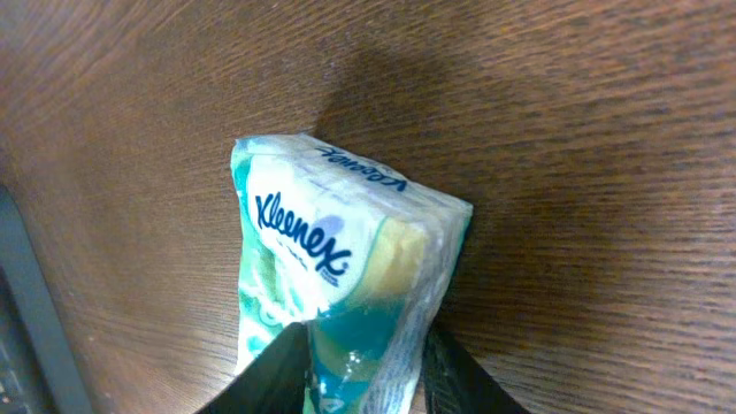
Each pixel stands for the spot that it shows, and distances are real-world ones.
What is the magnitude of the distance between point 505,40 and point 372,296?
0.054m

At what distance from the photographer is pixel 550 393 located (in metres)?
0.082

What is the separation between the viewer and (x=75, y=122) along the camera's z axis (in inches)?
8.50

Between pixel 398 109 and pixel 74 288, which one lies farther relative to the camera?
pixel 74 288

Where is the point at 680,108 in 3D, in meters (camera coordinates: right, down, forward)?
(0.049, -0.015, 0.057)

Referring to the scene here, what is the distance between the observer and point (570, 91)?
65 millimetres

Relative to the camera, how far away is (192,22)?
0.125 meters

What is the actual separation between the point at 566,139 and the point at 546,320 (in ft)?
0.124

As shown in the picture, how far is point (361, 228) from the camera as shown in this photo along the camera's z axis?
6.9cm

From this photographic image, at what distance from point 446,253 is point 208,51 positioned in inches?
4.08

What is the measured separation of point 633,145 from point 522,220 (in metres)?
0.023

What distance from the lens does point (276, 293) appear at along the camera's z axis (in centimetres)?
9.6

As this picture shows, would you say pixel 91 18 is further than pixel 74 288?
No

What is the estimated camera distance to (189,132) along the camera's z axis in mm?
144

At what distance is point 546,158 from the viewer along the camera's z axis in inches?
2.78

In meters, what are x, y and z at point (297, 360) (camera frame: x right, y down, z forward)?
(-0.015, 0.034, 0.081)

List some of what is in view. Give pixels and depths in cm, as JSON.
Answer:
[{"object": "tissue pack", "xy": [334, 265], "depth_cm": 7.1}]

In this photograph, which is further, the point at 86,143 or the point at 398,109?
the point at 86,143
